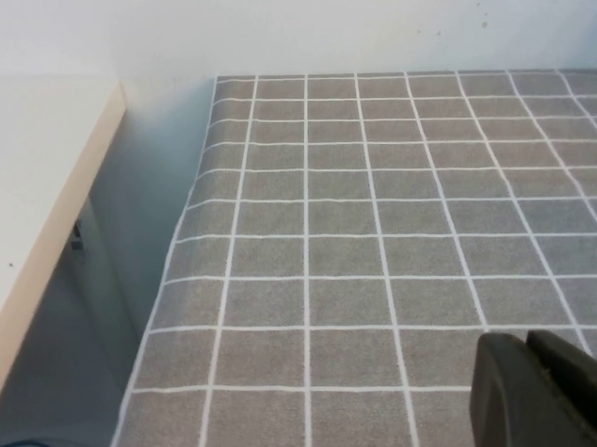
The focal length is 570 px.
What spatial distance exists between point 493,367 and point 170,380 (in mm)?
222

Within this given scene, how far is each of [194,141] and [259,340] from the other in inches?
13.34

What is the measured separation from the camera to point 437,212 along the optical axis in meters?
0.40

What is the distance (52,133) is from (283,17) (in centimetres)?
22.5

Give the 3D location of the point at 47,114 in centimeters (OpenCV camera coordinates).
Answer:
(-22.2, -9.7, 50.8)

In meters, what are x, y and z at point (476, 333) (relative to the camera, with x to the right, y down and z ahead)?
(0.097, 0.060, 0.312)

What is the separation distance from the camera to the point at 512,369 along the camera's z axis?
0.305 ft

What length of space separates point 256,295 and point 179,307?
0.04 m

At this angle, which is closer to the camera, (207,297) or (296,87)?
(207,297)

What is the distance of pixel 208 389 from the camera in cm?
28.4

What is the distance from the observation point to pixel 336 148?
0.46 metres

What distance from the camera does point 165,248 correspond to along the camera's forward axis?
2.284 feet

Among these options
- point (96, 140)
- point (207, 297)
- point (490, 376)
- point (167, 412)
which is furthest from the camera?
point (96, 140)

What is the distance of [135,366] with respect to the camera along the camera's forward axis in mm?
297

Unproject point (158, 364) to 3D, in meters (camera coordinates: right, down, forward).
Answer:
(-0.073, 0.074, 0.296)

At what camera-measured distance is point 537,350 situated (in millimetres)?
101

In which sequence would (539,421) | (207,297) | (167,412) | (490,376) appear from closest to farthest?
(539,421), (490,376), (167,412), (207,297)

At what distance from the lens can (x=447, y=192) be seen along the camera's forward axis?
0.41 meters

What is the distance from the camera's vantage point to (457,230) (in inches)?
15.04

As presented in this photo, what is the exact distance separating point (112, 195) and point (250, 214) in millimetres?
306

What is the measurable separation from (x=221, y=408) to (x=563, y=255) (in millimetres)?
232

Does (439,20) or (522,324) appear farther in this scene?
(439,20)
